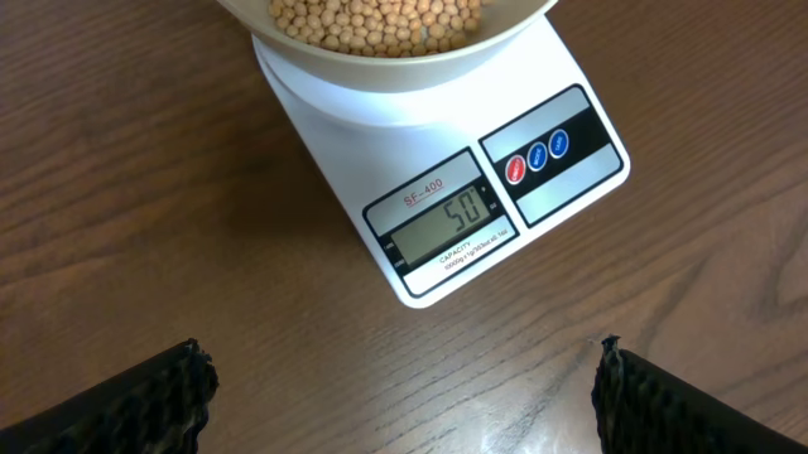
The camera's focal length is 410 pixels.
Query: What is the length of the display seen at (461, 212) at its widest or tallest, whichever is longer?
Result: approximately 5.0 cm
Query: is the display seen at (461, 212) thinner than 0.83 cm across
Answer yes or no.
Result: no
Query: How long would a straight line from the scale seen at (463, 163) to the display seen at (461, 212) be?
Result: approximately 2.6 cm
